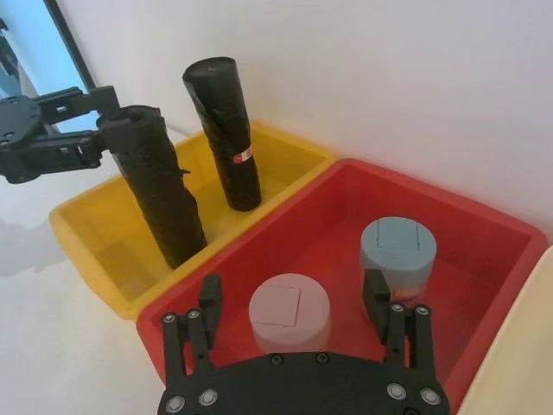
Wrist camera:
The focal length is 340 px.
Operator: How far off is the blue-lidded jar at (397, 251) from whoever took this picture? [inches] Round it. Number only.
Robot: 9
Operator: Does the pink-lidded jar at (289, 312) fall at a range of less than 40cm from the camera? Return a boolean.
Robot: True
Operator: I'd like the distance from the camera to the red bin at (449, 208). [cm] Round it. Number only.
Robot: 27
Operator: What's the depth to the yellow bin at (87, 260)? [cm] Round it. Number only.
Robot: 27
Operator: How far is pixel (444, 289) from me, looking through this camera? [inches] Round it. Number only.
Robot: 11
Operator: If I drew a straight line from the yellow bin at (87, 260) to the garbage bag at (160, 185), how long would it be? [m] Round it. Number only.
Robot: 0.09
